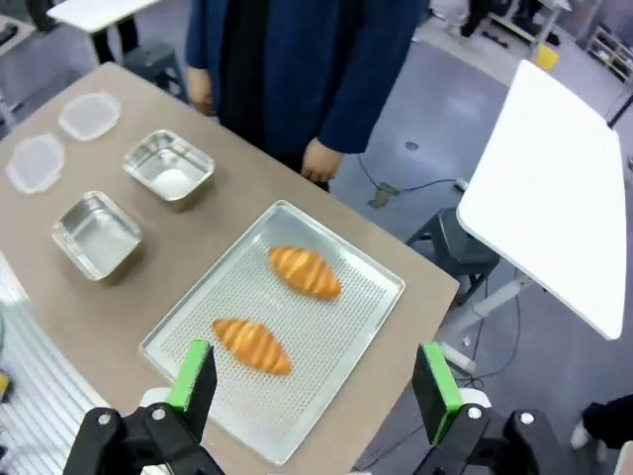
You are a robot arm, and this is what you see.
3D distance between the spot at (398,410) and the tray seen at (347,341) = 96.4 cm
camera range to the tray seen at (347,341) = 61.0 cm
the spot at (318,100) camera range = 68.3 cm
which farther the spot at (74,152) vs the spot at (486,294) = The spot at (486,294)
